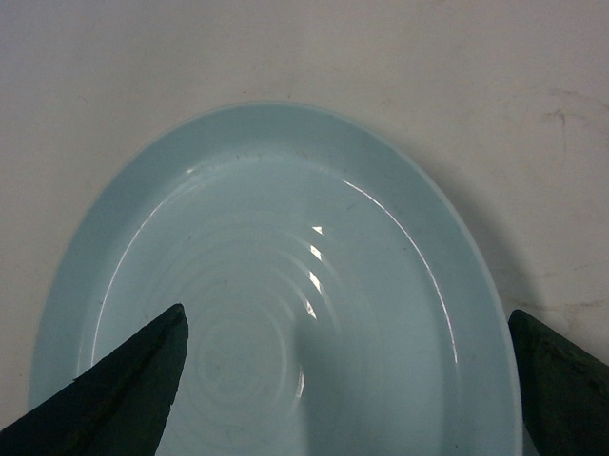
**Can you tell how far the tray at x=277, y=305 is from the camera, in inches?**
5.1 inches.

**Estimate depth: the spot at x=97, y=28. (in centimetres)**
22.3 centimetres.

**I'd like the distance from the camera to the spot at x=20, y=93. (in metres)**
0.252 metres.

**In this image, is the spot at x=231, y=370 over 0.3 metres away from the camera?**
No.

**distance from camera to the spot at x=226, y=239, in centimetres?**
14.6 centimetres.

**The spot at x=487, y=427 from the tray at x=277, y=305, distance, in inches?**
2.8 inches.

